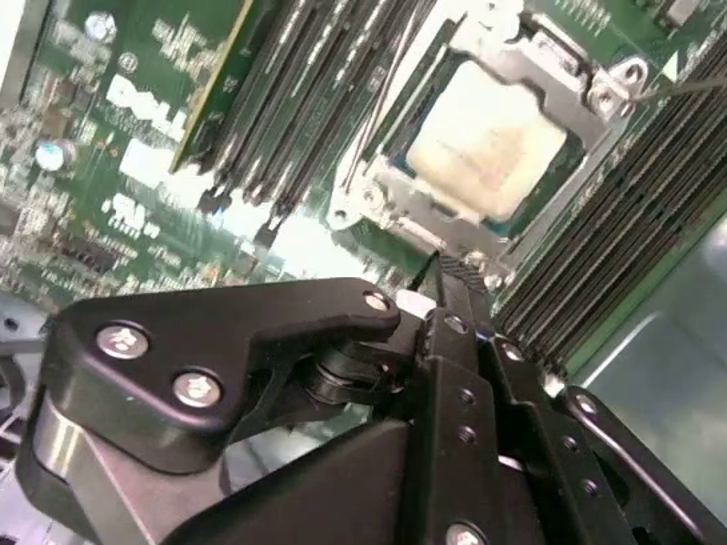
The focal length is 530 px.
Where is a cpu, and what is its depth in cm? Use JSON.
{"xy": [502, 133], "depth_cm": 17.6}
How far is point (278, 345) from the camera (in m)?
0.094
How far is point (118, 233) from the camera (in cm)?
19.4
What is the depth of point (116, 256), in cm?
19.8
